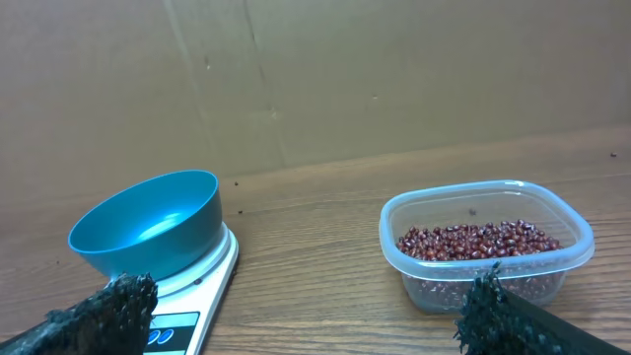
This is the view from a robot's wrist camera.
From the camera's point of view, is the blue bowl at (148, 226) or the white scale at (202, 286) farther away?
That would be the blue bowl.
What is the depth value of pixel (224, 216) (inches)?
About 20.5 in.
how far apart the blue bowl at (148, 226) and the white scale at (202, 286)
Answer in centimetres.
Just about 14.7 cm.
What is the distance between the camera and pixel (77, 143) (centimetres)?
That's 68.1 cm.
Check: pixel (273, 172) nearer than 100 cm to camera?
yes
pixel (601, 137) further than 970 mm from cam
no
